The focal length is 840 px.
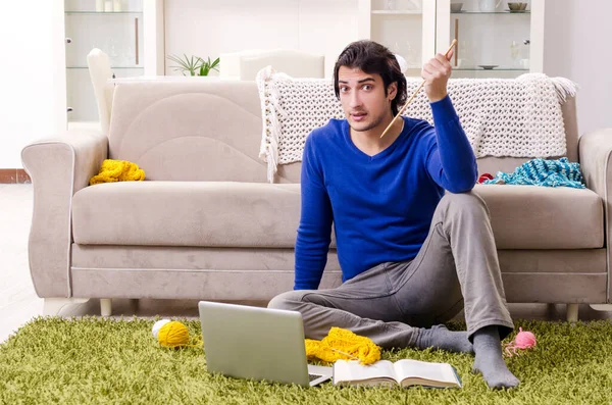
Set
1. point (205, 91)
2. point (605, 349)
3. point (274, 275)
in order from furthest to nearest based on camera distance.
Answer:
point (205, 91) → point (274, 275) → point (605, 349)

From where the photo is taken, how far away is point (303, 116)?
3006mm

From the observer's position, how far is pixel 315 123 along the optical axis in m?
3.01

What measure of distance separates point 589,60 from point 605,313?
3056mm

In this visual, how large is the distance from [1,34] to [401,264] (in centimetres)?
484

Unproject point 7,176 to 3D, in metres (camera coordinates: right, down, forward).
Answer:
(-2.22, -0.19, 6.29)

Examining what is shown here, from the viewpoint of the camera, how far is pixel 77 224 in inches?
103

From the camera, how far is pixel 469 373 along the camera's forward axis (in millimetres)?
1951

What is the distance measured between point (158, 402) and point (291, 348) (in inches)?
12.1

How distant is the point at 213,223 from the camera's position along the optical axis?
102 inches

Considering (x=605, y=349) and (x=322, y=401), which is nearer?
(x=322, y=401)

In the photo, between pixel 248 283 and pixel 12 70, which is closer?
pixel 248 283

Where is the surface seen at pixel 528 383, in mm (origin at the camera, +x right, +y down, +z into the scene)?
(497, 403, 1884)

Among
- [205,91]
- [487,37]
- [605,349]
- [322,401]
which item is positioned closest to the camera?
[322,401]

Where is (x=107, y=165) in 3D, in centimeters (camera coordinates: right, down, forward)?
(-68, -13, 289)

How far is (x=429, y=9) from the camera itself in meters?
5.33

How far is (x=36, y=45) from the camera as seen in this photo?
20.2ft

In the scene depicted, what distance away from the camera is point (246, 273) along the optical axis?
262 cm

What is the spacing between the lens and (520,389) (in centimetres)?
184

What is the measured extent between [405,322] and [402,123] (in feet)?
1.73

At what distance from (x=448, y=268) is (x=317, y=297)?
337 mm

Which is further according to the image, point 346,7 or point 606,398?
point 346,7

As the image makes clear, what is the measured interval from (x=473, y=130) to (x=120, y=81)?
57.0 inches
